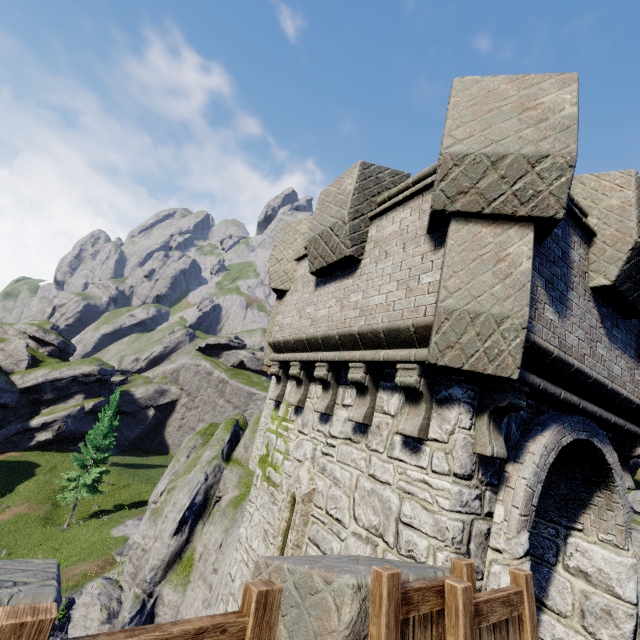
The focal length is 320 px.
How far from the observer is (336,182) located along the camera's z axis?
242 inches

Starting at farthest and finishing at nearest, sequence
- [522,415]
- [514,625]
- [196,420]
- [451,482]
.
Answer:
[196,420], [522,415], [451,482], [514,625]

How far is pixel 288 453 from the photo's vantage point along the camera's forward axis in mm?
6227

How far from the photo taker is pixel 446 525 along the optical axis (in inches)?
131

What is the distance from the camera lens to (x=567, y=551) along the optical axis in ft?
17.6

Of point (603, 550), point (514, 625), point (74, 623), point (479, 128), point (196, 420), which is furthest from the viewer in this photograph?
point (196, 420)

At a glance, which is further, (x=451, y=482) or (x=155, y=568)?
(x=155, y=568)

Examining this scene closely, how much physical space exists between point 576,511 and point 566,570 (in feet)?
3.12

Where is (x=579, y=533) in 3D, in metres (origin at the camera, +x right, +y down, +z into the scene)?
(4.32, 3.55, 5.32)

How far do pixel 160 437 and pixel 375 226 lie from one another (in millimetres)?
66626

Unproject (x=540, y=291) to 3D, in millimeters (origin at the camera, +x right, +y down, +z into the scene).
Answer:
(2600, -336, 3773)

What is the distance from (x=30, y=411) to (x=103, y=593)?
134 ft

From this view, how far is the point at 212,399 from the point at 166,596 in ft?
148

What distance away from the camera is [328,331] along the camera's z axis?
17.8 feet

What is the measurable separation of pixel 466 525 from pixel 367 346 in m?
2.37

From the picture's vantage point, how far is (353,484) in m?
4.53

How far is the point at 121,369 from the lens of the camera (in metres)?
60.4

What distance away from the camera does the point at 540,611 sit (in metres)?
5.40

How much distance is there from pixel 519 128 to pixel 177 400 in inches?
2648

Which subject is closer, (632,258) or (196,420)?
(632,258)

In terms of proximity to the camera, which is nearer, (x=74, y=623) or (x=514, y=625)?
(x=514, y=625)

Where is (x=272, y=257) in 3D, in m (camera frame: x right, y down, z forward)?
(-1.20, -1.58, 8.09)

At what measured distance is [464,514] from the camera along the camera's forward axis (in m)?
3.40
